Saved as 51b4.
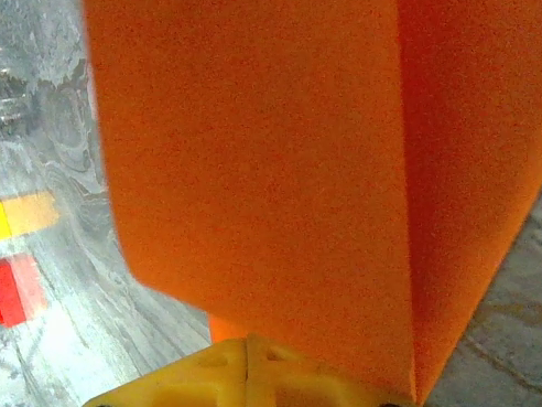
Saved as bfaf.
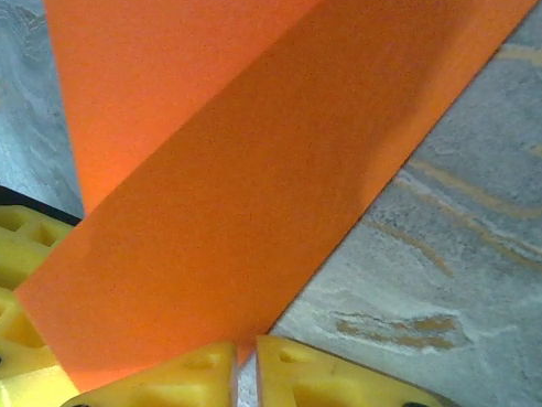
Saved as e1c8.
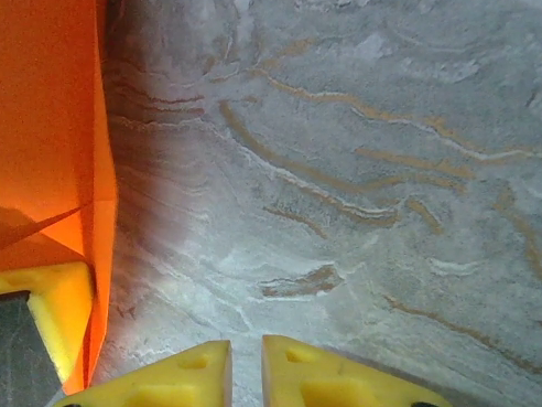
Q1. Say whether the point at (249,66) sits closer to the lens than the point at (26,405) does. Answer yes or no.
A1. Yes

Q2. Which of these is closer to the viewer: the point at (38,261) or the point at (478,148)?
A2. The point at (478,148)

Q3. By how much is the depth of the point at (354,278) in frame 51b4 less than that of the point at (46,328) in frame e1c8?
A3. 6.0 cm

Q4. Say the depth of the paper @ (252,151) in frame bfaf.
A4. 8.2 cm

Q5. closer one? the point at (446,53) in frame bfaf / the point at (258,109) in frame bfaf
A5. The point at (446,53) in frame bfaf

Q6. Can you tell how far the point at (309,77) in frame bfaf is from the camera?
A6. 7.1 cm

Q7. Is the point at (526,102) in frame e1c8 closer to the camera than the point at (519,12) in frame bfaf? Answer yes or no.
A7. No

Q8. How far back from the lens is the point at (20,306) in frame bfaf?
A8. 10.2 cm

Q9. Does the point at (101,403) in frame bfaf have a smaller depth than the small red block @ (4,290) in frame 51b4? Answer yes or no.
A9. Yes

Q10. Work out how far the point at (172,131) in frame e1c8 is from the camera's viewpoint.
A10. 12.4 cm

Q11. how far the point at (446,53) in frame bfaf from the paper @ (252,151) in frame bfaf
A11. 3.7 cm

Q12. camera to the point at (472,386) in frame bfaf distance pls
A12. 6.7 cm

